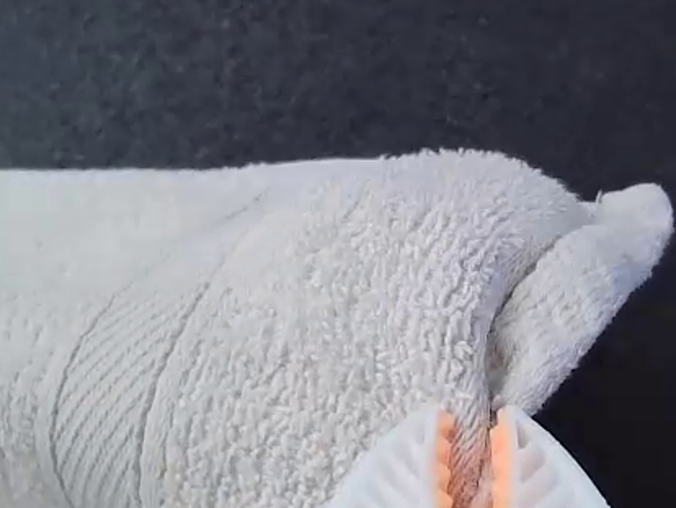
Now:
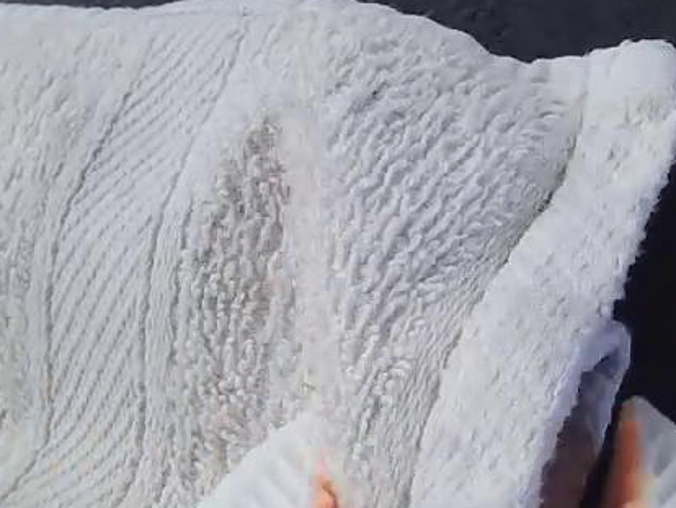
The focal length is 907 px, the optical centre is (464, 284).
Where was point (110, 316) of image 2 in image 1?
out of view
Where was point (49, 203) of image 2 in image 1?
out of view
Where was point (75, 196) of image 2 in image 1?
out of view
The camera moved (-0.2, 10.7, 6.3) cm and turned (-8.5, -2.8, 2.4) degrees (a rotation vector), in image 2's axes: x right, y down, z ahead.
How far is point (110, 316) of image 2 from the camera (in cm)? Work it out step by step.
Same point in image 1: out of view, so can't triangulate
Depth by eye ~ 13.2 cm
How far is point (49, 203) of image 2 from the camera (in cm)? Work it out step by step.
Same point in image 1: out of view, so can't triangulate
Depth by eye ~ 13.8 cm
